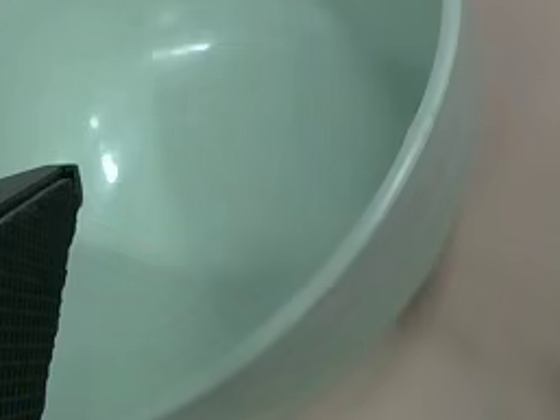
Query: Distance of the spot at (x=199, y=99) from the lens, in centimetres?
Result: 22.8 cm
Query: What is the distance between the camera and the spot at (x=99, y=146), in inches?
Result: 9.0 in
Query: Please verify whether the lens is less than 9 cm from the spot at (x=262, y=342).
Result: nope
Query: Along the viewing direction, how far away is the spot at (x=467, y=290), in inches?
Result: 6.5 in
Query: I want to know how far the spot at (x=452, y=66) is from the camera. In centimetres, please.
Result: 13.5 cm
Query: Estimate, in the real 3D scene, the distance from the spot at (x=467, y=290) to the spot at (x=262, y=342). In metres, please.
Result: 0.054 m
